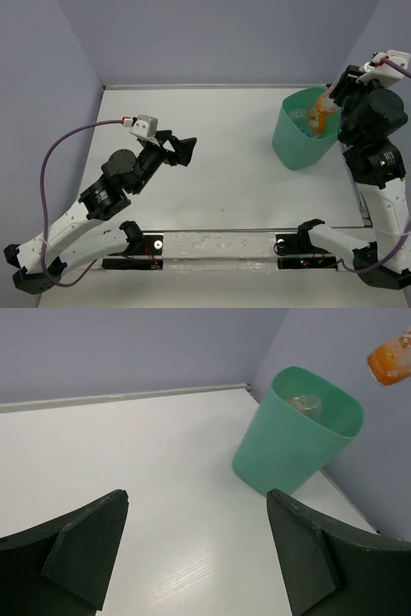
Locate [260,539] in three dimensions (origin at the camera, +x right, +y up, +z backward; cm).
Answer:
(12.4, -17.0, -58.0)

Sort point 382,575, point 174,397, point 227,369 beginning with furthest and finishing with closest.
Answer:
point 227,369, point 174,397, point 382,575

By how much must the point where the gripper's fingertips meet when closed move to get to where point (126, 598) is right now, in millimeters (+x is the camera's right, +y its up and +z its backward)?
(-131, -209, -271)

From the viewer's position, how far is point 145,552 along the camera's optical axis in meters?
0.48

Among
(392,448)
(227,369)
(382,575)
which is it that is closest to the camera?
(382,575)

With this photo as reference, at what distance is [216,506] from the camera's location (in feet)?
1.96

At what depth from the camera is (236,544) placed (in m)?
0.55

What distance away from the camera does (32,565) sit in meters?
0.07

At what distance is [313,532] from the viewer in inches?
3.35

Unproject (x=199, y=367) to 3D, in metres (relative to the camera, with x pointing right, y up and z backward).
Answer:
(-0.024, 0.323, -0.828)

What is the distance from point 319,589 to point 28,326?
2.191 feet

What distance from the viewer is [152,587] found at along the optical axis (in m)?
0.44

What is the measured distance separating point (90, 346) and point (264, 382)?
642 mm

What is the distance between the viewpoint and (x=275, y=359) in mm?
922

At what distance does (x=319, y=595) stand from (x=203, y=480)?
21.93 inches

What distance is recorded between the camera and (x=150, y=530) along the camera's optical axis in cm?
51.0

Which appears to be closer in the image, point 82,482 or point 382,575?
point 382,575

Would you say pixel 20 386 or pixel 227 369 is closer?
pixel 20 386

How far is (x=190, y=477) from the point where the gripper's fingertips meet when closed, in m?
0.48

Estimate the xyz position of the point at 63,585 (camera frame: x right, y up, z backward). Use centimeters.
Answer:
(-4.9, -4.1, -8.4)

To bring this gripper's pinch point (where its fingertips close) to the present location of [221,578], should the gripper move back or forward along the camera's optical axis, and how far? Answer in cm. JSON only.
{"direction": "forward", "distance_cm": 34.5}

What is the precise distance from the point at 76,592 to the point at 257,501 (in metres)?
0.59

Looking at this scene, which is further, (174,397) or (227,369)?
(227,369)

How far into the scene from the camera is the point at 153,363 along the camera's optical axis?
2.373 ft

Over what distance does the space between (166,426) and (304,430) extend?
1.264 feet

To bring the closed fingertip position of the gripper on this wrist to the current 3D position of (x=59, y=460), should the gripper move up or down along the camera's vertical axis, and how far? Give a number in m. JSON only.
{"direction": "up", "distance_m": 0.028}

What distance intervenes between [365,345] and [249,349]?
0.36 m
